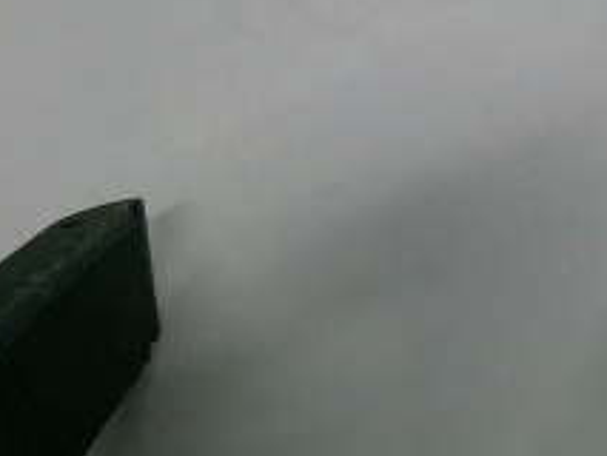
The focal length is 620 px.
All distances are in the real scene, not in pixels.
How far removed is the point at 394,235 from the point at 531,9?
58 millimetres

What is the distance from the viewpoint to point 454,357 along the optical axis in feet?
0.326

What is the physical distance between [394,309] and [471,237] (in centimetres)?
1.8

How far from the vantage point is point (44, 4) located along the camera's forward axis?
0.139 meters

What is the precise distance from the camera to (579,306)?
0.325 feet

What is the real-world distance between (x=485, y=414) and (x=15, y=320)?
0.067 meters

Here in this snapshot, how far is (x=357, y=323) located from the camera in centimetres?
10.4

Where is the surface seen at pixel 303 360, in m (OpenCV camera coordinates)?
(0.000, 0.021, 0.103)

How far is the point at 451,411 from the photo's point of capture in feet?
0.316

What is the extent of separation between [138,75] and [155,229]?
34 mm

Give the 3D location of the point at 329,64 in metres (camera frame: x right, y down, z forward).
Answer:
(0.005, -0.033, 0.123)

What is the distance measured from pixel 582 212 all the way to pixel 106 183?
0.285ft

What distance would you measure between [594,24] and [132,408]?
0.112 meters

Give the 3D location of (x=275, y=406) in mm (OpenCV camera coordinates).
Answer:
(-4, 28, 101)

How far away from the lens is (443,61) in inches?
4.73

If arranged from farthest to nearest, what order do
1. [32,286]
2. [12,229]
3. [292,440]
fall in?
[12,229], [292,440], [32,286]

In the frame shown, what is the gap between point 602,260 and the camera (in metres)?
0.101

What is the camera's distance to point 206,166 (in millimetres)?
118

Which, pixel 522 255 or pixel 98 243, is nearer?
pixel 98 243

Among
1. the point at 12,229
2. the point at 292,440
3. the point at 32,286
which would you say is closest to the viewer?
the point at 32,286

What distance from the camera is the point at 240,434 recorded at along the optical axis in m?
0.100

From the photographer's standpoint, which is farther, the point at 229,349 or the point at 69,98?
the point at 69,98
